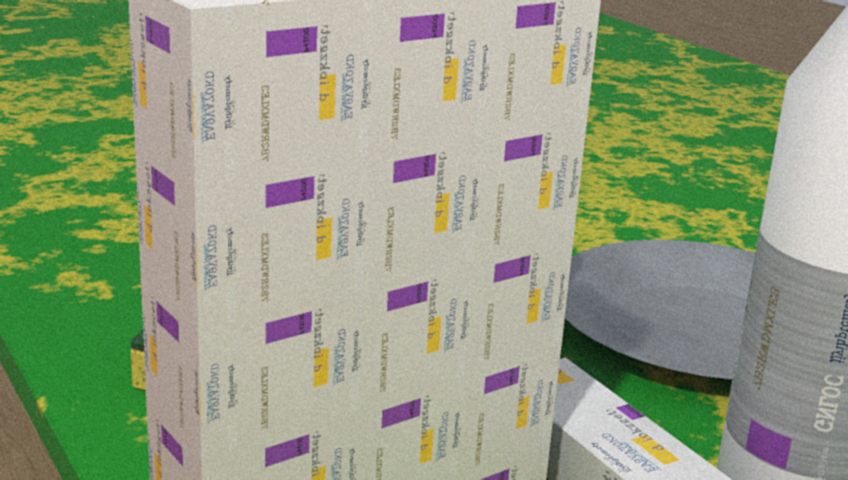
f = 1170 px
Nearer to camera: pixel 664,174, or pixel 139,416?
Pixel 139,416.
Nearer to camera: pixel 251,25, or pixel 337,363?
Pixel 251,25.
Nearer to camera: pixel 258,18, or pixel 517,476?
Pixel 258,18.
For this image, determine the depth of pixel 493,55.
49.8cm.
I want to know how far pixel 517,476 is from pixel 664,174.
59.9cm.
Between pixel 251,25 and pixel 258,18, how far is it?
0.4cm.
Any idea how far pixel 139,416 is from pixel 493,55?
33.3cm.
